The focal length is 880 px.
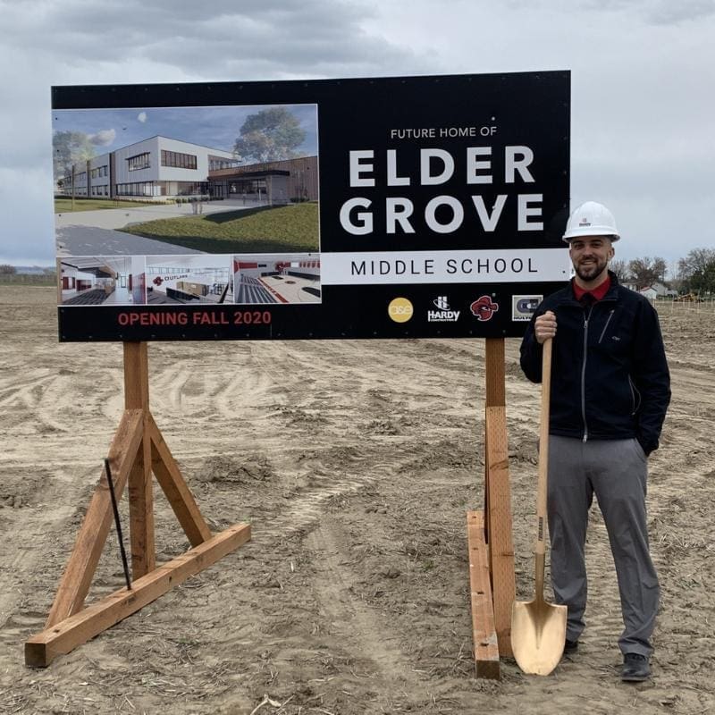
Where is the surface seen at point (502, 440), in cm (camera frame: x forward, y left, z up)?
(505, -83, -47)

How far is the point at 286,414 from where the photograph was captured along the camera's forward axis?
12.8 m

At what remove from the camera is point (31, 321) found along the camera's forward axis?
31656 millimetres

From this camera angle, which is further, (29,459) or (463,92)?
(29,459)

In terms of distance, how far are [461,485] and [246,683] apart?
15.5 feet

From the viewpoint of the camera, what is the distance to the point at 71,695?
4.22 metres

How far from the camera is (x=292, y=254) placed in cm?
529

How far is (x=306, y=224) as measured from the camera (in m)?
5.24

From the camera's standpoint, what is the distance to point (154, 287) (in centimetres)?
539

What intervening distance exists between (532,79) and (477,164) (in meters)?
0.56

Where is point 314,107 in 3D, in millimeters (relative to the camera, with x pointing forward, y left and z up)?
(5172, 254, 1462)

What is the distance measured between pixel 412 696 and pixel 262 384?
1214 centimetres

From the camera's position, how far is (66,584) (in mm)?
4949

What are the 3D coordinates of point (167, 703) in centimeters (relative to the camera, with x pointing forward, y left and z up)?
(413, 89, -162)

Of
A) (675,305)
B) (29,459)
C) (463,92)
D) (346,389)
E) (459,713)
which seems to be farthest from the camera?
(675,305)

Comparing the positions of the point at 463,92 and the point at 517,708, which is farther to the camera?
the point at 463,92

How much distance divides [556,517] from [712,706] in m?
1.10

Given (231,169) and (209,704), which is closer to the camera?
(209,704)

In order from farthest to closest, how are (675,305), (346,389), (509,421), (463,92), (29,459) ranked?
(675,305) > (346,389) > (509,421) > (29,459) > (463,92)

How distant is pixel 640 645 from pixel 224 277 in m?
3.08

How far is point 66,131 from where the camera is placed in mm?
5316

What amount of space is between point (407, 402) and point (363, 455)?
3.90 meters

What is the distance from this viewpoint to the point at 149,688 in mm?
4297
